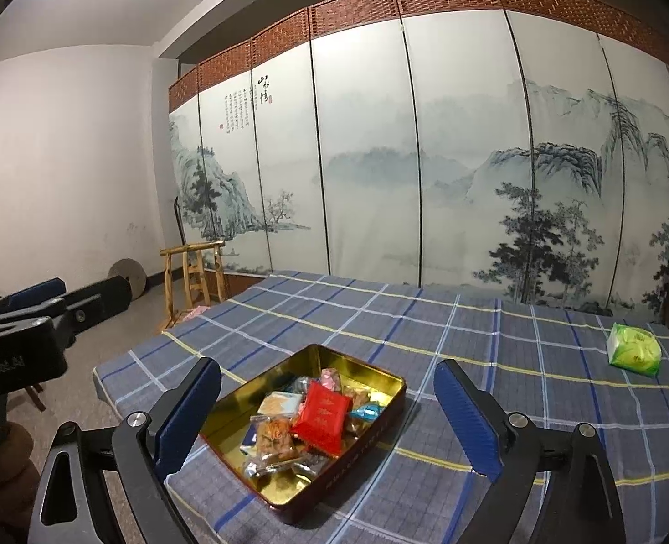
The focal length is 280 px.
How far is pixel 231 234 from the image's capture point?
1901 mm

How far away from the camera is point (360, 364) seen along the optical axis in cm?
39.4

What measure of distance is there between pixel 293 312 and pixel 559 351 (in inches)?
23.78

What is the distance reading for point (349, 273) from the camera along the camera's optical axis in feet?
4.817

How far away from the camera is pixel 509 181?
3.023ft

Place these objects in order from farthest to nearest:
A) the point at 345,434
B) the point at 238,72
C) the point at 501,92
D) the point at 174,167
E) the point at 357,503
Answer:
the point at 174,167 > the point at 238,72 > the point at 501,92 > the point at 345,434 > the point at 357,503

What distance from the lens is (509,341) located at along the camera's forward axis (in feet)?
1.533

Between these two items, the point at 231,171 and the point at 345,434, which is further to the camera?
the point at 231,171

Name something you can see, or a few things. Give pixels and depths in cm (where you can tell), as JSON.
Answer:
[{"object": "blue-wrapped sweet", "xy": [367, 411], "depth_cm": 31.3}, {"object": "green tissue pack", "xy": [635, 349]}, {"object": "small wooden chair", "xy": [195, 278]}, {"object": "biscuit pack", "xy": [280, 402], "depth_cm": 35.8}, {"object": "blue plaid cloth", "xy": [462, 337], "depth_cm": 50.5}, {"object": "red packet", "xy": [323, 417], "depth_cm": 29.0}]

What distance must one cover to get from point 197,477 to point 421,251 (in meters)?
1.187

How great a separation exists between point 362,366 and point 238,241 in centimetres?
170.0

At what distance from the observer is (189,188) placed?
6.451 feet

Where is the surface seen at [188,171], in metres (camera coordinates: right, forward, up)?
(-1.137, 1.902, 0.799)

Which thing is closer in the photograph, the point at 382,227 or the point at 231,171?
the point at 382,227

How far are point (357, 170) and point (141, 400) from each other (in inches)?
48.20

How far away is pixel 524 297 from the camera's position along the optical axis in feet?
3.321

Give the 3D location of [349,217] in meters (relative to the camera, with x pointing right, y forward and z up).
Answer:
(0.076, 1.366, 0.268)

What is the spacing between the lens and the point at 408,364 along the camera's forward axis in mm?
450
